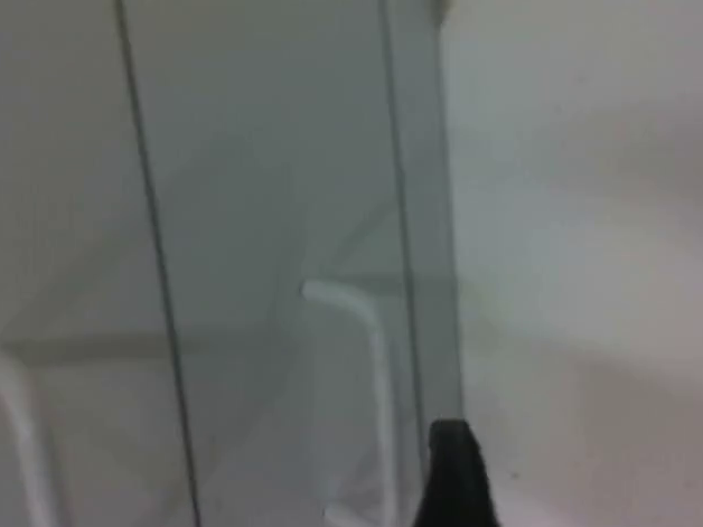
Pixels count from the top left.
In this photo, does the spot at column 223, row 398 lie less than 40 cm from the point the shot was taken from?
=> Yes.
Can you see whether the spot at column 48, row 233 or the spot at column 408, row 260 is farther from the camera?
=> Looks like the spot at column 408, row 260.
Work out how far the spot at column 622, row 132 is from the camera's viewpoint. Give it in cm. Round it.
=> 17 cm from the camera.
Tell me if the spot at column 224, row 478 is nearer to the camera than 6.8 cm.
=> No.
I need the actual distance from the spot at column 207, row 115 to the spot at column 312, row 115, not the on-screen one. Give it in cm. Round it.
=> Close to 3 cm.
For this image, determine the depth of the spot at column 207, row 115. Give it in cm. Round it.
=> Approximately 16 cm.
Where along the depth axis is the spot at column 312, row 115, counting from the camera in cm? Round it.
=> That's 18 cm.
